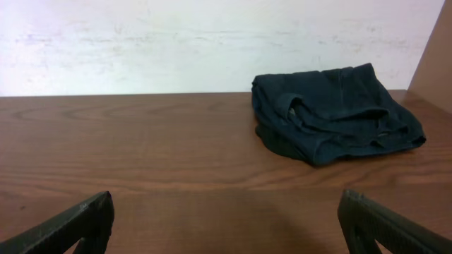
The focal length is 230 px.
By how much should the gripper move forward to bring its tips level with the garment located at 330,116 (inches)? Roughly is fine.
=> 12 inches
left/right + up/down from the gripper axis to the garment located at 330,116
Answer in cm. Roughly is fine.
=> right by 18 centimetres, down by 8 centimetres
